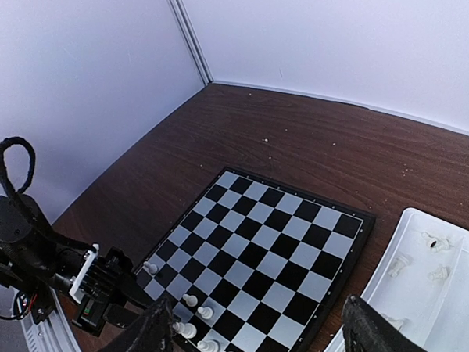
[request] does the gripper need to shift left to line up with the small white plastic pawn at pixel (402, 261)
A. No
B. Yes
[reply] A.
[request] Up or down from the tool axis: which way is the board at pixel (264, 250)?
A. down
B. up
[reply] A.
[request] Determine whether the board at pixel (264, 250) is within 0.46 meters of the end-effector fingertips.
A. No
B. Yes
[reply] B.
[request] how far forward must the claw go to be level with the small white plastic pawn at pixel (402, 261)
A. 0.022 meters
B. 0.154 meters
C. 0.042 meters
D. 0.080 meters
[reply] B.
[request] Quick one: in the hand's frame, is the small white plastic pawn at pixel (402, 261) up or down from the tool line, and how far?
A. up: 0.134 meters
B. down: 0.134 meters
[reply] B.
